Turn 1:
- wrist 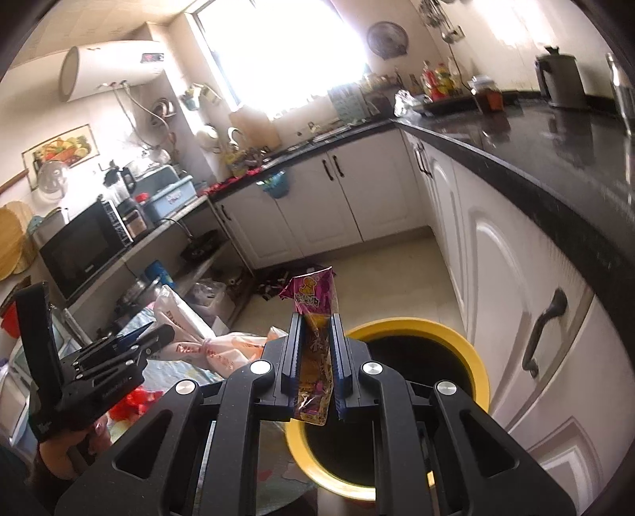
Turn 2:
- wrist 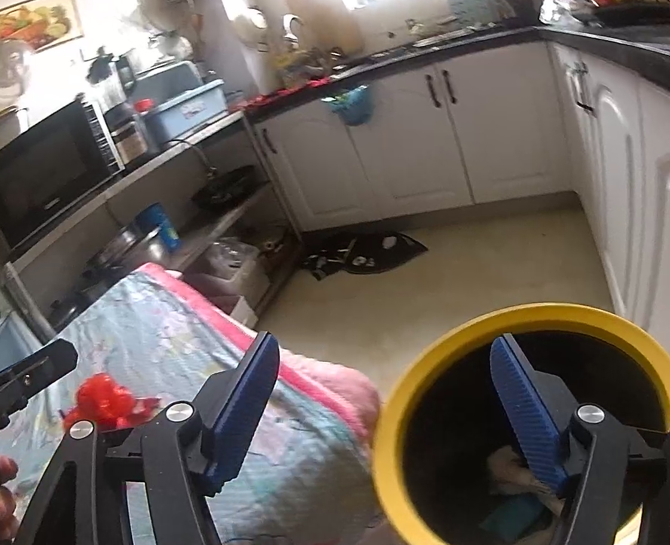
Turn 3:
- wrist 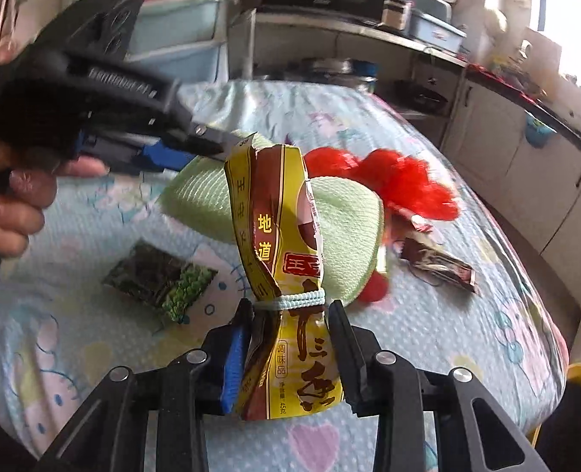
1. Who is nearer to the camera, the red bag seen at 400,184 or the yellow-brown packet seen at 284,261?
The yellow-brown packet.
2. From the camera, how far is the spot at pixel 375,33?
~0.72 metres.
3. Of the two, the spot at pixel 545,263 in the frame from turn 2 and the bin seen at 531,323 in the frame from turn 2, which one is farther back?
The spot at pixel 545,263 in the frame from turn 2.
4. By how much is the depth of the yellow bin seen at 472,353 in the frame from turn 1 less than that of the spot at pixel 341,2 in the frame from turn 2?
1.26 metres.
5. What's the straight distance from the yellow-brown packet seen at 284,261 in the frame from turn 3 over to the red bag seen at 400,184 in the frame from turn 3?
~0.13 metres.
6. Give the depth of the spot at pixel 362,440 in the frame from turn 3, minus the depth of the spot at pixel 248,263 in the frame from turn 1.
-1.68 metres.
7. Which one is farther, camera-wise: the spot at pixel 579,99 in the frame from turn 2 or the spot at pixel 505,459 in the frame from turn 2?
The spot at pixel 579,99 in the frame from turn 2.
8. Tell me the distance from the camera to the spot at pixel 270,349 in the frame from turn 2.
~0.11 metres.
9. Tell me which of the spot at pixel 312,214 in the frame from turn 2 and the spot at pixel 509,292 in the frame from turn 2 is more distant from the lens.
The spot at pixel 312,214 in the frame from turn 2.
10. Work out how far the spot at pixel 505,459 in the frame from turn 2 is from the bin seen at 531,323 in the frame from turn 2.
~0.19 metres.
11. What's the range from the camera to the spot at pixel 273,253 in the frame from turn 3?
~0.10 metres.
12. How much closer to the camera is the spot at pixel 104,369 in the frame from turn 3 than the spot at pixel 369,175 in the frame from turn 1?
1.12 metres.
